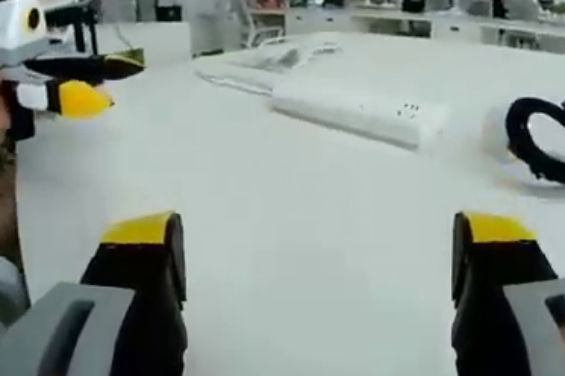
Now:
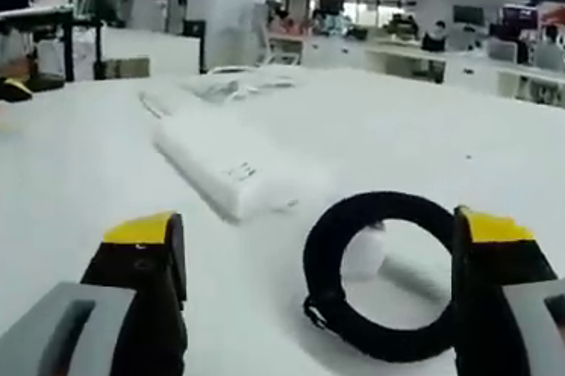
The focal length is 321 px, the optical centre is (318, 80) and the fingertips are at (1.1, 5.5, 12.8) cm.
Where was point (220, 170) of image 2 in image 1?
[384, 115]
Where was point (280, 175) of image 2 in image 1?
[427, 111]
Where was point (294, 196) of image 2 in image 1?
[439, 127]
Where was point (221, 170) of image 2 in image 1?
[386, 115]
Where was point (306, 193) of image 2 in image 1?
[445, 124]
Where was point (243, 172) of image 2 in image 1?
[410, 110]
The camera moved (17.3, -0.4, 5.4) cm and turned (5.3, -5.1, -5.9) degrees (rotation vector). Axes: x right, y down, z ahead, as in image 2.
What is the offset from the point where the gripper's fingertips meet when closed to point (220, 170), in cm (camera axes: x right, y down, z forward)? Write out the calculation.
Same point in image 1: (384, 115)
Lens distortion: small
Corrected for the turn = (384, 115) rotated by (-5.3, 5.1, 5.9) degrees = (410, 155)
Parallax in x = 410 − 220 = 190 px
Pixels from centre = 410 − 318 = 92 px
Depth = (focal length × move right − pixels from centre × move ahead) ÷ parallax = (321 × 17.3 − 92 × 5.4) ÷ 190 = (5553.3 − 496.8) ÷ 190 = 5056.5 ÷ 190 = 26.6 cm
Right of the camera ≈ -8.6 cm
Down from the camera ≈ 7.9 cm
Offset = (right, down, depth) − fingertips = (-8.6, 7.9, 26.6) − (1.1, 5.5, 12.8) = (-9.7, 2.4, 13.8) cm
Is that point where the fingertips would close? no
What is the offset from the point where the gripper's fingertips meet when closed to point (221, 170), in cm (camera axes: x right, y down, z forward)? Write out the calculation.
Same point in image 1: (386, 115)
Lens distortion: small
Corrected for the turn = (386, 115) rotated by (-5.3, 5.1, 5.9) degrees = (412, 155)
Parallax in x = 412 − 221 = 191 px
Pixels from centre = 412 − 318 = 94 px
Depth = (focal length × move right − pixels from centre × move ahead) ÷ parallax = (321 × 17.3 − 94 × 5.4) ÷ 191 = (5553.3 − 507.6) ÷ 191 = 5045.7 ÷ 191 = 26.4 cm
Right of the camera ≈ -8.4 cm
Down from the camera ≈ 7.8 cm
Offset = (right, down, depth) − fingertips = (-8.4, 7.8, 26.4) − (1.1, 5.5, 12.8) = (-9.5, 2.3, 13.6) cm
Is that point where the fingertips would close? no
